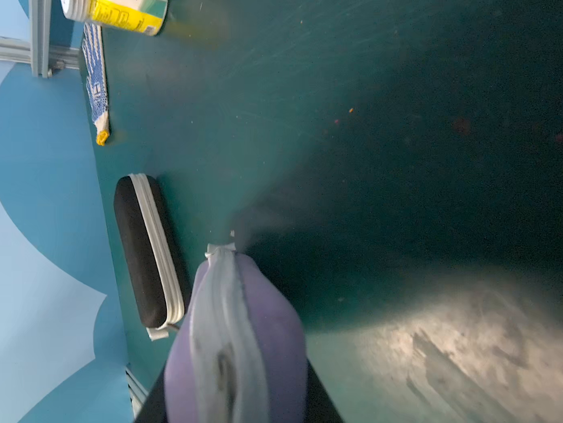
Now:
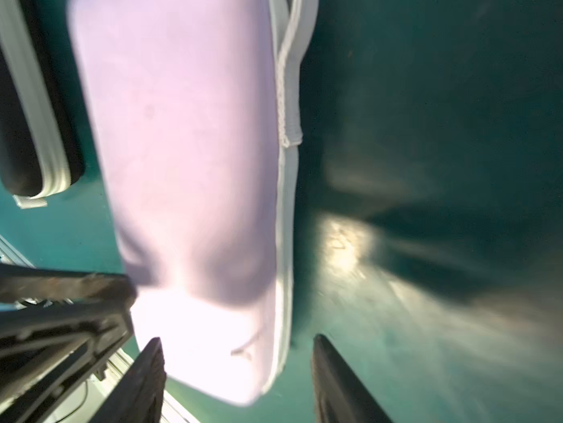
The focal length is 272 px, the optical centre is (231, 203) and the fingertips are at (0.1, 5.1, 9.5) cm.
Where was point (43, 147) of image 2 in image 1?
[167, 285]
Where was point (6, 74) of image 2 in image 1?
[147, 240]
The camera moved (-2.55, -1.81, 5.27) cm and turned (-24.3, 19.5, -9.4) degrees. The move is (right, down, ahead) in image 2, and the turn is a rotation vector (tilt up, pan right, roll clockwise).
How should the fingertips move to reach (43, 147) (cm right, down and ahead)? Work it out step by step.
In image 1: (167, 285)
Lens distortion: small
Corrected for the turn = (167, 285) rotated by (24.3, -19.5, 9.4) degrees = (54, 148)
Disparity in x = 54 - 43 = 11 px
Pixels from centre = 54 - 231 = -177 px
Depth = (focal length * move right - pixels from centre * move ahead) / disparity = (272 * (-2.55) - (-177) * 5.27) / 11 = (-693.6 - (-932.79)) / 11 = 239.19 / 11 = 21.7 cm
Right of the camera ≈ -15.0 cm
Down from the camera ≈ -4.2 cm
Offset = (right, down, depth) - fingertips = (-15.0, -4.2, 21.7) - (0.1, 5.1, 9.5) = (-15.1, -9.3, 12.2) cm
Between the fingers? no
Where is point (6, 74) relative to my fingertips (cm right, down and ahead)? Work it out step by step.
In image 1: (147, 240)
Lens distortion: small, but non-square pixels can throw off triangulation
Estimated depth ≈ 20.0 cm
Right of the camera ≈ -16.6 cm
Down from the camera ≈ -8.8 cm
Offset = (right, down, depth) - fingertips = (-16.6, -8.8, 20.0) - (0.1, 5.1, 9.5) = (-16.7, -13.9, 10.5) cm
Between the fingers? no
